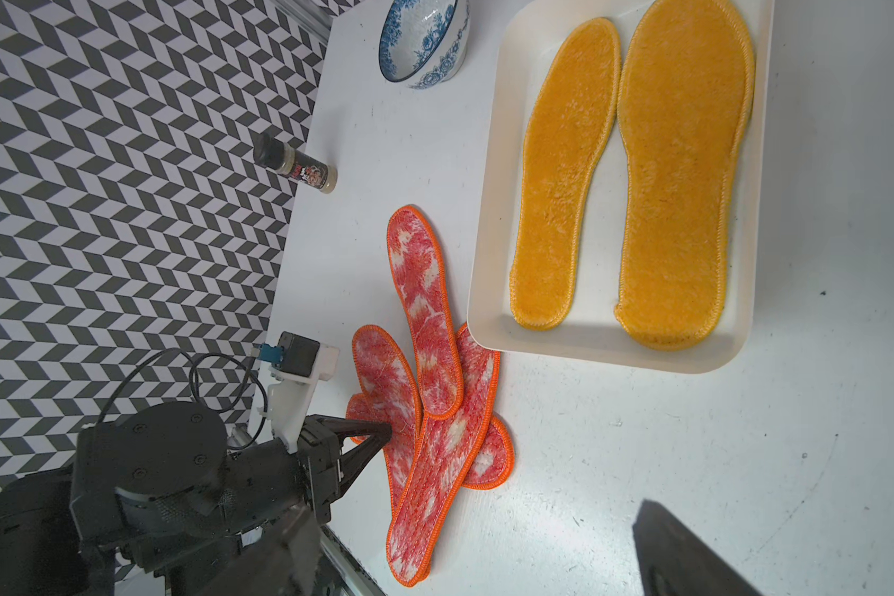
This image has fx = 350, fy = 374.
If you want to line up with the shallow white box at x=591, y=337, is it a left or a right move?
Confirmed: right.
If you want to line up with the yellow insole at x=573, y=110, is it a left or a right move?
Confirmed: right.
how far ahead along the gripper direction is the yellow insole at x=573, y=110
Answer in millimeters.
263 mm or so.
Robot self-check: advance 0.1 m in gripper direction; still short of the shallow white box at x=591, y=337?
Yes.
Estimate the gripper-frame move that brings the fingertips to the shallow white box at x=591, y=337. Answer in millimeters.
Move the gripper 105 mm right, 43 mm down and 166 mm forward.
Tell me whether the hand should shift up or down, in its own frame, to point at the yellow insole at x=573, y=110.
To aim directly at the yellow insole at x=573, y=110, the end effector must shift, in its own frame, up.
